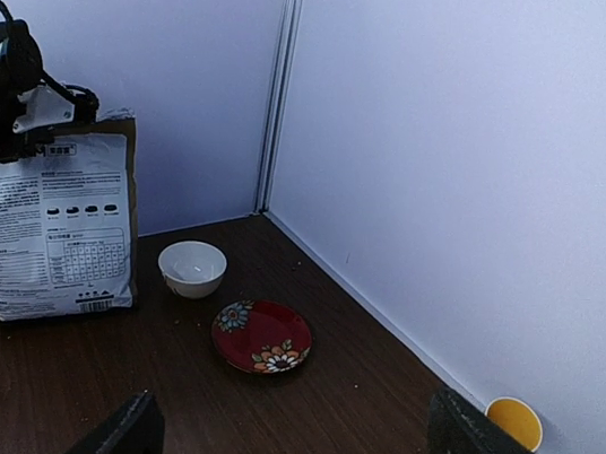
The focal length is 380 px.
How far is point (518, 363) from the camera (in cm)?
47.3
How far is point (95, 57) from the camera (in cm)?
60.6
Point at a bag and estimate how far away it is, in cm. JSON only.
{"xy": [50, 219], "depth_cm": 46.3}
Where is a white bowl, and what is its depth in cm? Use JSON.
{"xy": [193, 267], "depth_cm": 67.2}
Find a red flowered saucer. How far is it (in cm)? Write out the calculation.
Pixel: (261, 337)
Endpoints: (211, 337), (311, 337)
Size in pixels = 311 - 211 = 100 px
Real size: about 15.6 cm
Depth = focal length * real size / size in pixels = 380 * 15.6 / 100 = 59.3 cm
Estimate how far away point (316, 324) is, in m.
0.640
